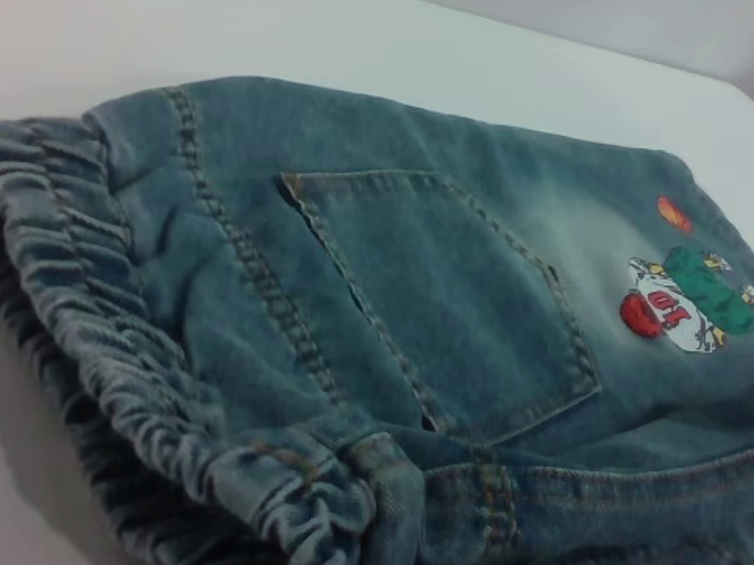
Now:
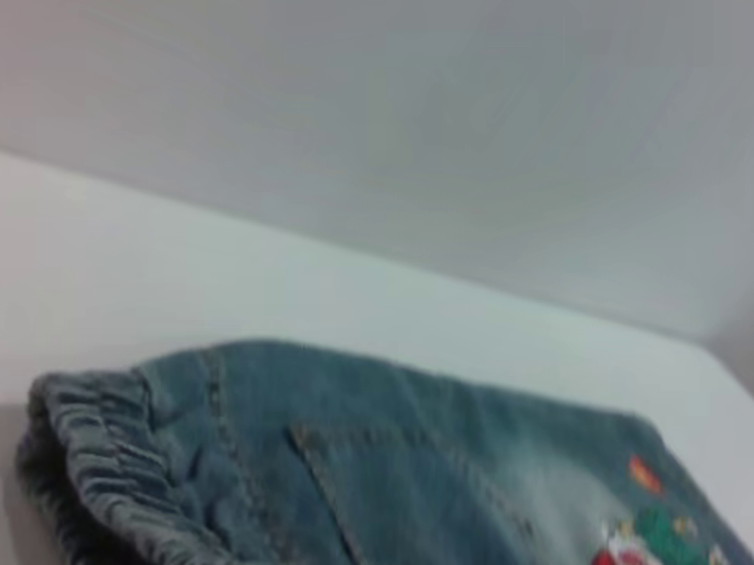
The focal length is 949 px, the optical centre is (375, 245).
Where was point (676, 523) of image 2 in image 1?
[708, 261]
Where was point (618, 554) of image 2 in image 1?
[649, 295]
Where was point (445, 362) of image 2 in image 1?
[456, 104]
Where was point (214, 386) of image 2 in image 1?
[188, 134]
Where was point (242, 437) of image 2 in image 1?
[225, 189]
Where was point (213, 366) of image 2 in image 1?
[185, 110]
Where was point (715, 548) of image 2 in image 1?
[748, 283]
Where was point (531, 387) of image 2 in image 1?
[551, 127]
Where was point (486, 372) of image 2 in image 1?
[502, 113]
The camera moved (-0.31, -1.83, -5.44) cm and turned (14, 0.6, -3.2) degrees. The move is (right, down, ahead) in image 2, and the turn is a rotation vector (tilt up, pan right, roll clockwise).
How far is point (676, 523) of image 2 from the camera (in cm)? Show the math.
Match in image 1: (708, 261)
Lens distortion: small
Corrected for the turn = (708, 261) rotated by (-14, -0.6, 3.2) degrees = (701, 517)
Shift in x = 701 - 676 = 25 px
Pixels from centre = 701 - 375 = 326 px
Depth = (focal length * move right - pixels from centre * move ahead) / shift = (949 * (-0.31) - 326 * (-5.44)) / 25 = (-294.19 - (-1773.44)) / 25 = 1479.25 / 25 = 59.2 cm
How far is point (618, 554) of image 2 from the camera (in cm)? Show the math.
Match in image 1: (649, 295)
Lens distortion: small
Corrected for the turn = (649, 295) rotated by (-14, -0.6, 3.2) degrees = (641, 551)
Shift in x = 641 - 618 = 23 px
Pixels from centre = 641 - 375 = 266 px
Depth = (focal length * move right - pixels from centre * move ahead) / shift = (949 * (-0.31) - 266 * (-5.44)) / 23 = (-294.19 - (-1447.04)) / 23 = 1152.85 / 23 = 50.1 cm
